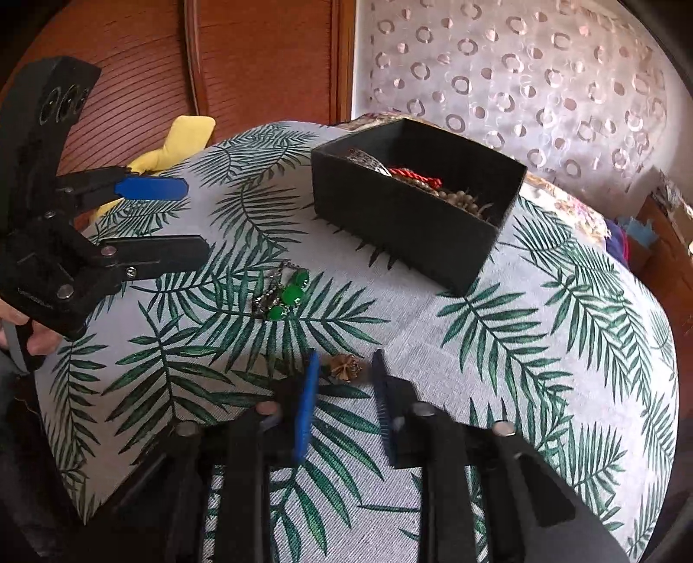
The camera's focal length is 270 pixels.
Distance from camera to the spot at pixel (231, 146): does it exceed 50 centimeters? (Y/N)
N
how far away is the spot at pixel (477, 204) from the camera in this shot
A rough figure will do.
approx. 20 centimeters
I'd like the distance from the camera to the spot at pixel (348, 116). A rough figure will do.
approx. 194 centimeters
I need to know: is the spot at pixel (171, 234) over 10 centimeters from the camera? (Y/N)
Y
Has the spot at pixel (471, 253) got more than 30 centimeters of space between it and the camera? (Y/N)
N
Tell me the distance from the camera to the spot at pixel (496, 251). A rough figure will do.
approx. 18 centimeters
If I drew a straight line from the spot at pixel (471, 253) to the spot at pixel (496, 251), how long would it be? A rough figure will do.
approx. 8 centimeters
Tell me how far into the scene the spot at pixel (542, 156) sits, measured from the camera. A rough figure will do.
approx. 131 centimeters
